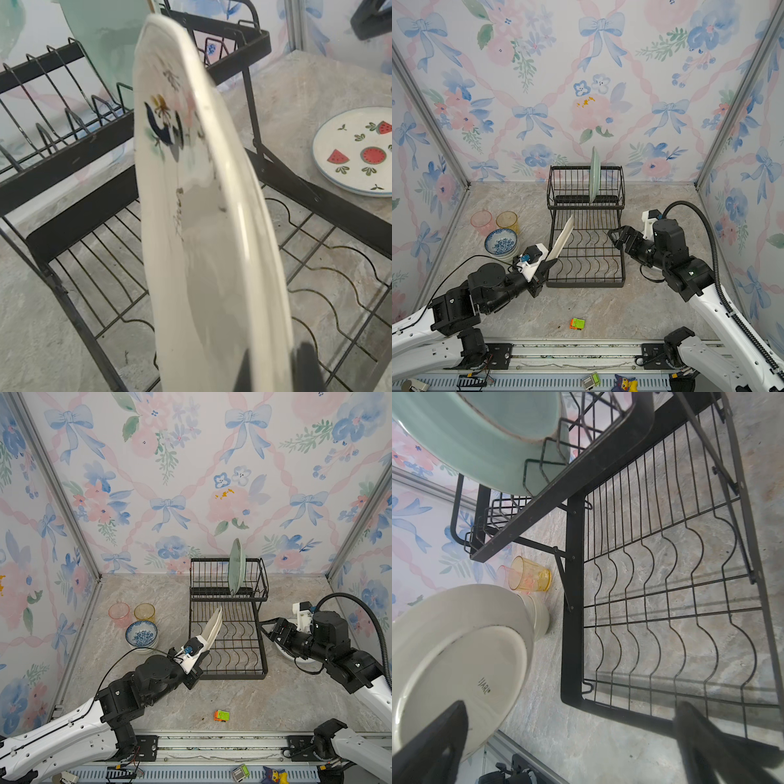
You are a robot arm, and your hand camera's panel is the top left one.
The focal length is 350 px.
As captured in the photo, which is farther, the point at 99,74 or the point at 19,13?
the point at 19,13

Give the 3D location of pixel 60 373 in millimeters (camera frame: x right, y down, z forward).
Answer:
(-139, 178, 441)

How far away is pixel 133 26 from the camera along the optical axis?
0.985ft

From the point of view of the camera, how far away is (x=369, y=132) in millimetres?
541

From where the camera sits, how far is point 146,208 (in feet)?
0.720

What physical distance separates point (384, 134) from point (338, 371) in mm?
361

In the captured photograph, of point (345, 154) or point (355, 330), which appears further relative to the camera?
point (345, 154)

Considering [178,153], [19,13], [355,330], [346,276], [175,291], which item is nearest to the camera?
[178,153]

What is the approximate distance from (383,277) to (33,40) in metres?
0.589

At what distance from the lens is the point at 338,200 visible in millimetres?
394

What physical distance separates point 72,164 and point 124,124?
0.043m

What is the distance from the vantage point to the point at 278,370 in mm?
78

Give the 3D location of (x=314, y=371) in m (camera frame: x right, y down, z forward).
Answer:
(0.028, 0.038, 0.081)

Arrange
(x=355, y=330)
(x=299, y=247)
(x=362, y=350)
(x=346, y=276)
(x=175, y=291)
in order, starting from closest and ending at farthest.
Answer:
(x=175, y=291) < (x=362, y=350) < (x=355, y=330) < (x=346, y=276) < (x=299, y=247)

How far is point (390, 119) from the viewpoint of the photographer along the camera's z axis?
540mm

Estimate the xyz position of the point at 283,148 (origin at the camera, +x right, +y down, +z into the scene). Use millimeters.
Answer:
(154, -76, 587)

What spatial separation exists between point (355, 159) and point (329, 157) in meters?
0.041

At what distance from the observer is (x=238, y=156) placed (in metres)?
0.094

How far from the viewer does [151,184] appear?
20.4cm

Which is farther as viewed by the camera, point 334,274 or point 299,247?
point 299,247

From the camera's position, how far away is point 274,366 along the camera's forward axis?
7.8 centimetres

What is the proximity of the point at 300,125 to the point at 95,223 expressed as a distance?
0.370 m

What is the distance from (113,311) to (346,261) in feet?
0.952
